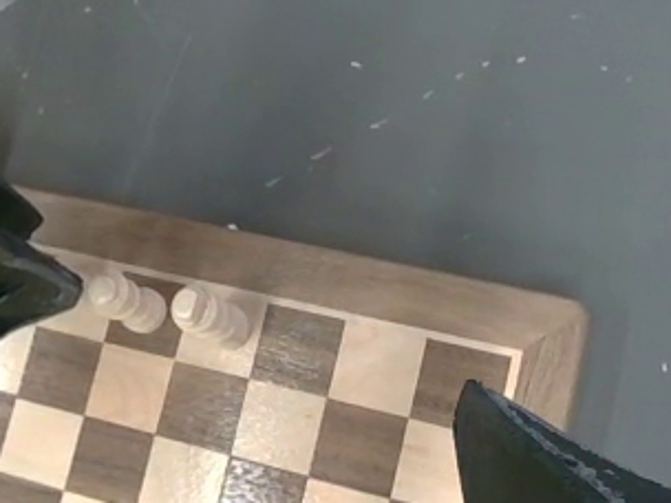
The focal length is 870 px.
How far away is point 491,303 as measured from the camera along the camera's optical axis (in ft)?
1.060

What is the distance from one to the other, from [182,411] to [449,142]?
0.504 feet

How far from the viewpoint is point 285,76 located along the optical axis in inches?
14.94

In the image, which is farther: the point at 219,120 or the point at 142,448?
the point at 219,120

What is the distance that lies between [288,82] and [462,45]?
0.075m

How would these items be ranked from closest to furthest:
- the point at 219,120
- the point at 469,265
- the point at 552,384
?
1. the point at 552,384
2. the point at 469,265
3. the point at 219,120

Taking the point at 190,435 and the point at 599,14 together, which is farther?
the point at 599,14

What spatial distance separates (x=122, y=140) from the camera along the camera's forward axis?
0.383 metres

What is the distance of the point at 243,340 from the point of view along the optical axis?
328 millimetres

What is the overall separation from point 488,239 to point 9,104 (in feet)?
0.741

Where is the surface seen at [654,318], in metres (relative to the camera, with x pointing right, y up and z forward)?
(0.119, -0.026, 0.339)

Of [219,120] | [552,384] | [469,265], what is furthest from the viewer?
[219,120]

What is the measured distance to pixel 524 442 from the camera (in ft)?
0.387

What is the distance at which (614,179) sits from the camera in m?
0.352

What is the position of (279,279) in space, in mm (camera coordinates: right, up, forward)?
(-22, -11, 335)

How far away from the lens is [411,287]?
32.8cm

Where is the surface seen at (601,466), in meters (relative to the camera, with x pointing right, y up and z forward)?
(0.032, -0.027, 0.109)

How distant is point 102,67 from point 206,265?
11.9 centimetres

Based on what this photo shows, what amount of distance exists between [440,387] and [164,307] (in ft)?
0.360

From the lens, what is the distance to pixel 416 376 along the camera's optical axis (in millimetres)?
320

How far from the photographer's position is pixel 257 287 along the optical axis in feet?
1.099

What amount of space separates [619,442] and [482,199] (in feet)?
0.349

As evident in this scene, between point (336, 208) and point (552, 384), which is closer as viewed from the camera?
point (552, 384)
